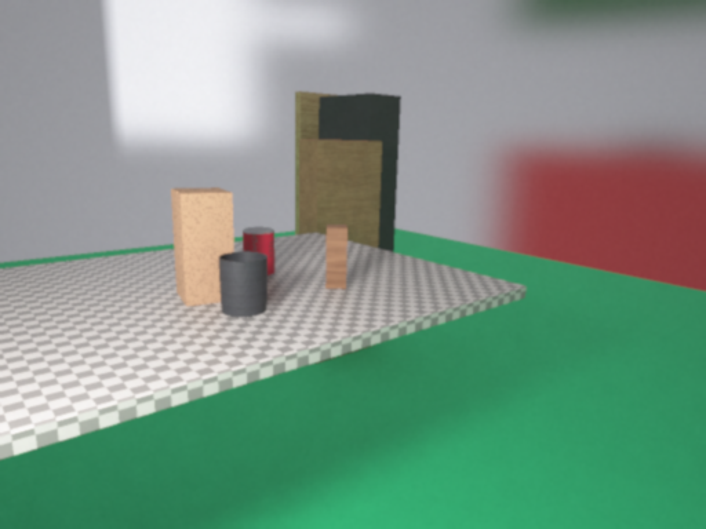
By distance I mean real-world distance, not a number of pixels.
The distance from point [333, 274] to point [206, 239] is 287 millimetres.
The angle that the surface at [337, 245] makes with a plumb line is 0 deg.
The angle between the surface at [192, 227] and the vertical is 0 deg.
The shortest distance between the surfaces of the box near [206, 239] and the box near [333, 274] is 203 millimetres.
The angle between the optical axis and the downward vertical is 76 deg.
